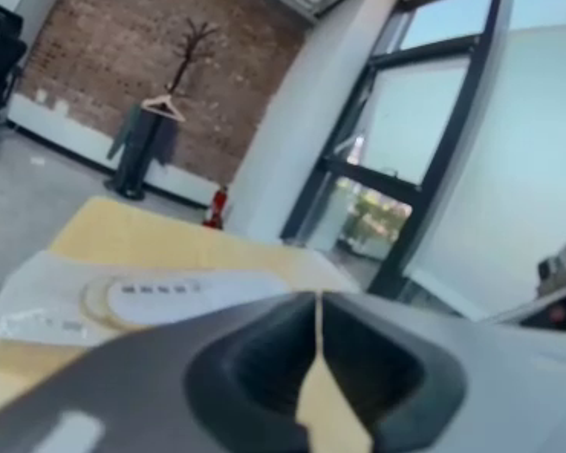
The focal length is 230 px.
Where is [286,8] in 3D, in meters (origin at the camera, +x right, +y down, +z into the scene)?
(-0.039, -2.430, 1.882)

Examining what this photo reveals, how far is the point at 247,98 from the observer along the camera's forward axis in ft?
7.348

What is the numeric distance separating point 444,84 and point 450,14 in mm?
672

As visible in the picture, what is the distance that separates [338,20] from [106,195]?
2597 millimetres

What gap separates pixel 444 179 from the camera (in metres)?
0.736

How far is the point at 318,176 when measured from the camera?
5.296 feet

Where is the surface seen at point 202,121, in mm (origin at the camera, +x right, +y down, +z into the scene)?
(-874, -1068, 2218)

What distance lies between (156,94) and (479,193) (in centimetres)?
271.0

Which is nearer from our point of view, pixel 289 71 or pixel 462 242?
pixel 462 242

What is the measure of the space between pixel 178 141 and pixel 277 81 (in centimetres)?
127.3

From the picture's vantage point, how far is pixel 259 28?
1.927 metres

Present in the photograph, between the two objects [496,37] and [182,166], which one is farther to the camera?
[182,166]

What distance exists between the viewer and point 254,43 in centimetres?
199.4

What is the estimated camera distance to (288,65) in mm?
2197

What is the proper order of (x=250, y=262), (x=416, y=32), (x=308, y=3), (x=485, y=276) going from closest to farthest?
(x=250, y=262) < (x=485, y=276) < (x=416, y=32) < (x=308, y=3)

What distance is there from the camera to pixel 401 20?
124.1cm

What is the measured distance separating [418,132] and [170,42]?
8.017 feet

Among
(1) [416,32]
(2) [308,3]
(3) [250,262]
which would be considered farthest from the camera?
(2) [308,3]

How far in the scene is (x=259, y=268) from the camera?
0.490 meters

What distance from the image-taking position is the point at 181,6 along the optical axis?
162.0 cm

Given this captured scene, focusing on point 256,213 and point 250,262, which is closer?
point 250,262

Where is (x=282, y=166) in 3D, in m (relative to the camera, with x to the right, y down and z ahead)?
(-0.010, -0.404, 1.509)

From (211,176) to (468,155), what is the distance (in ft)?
7.794
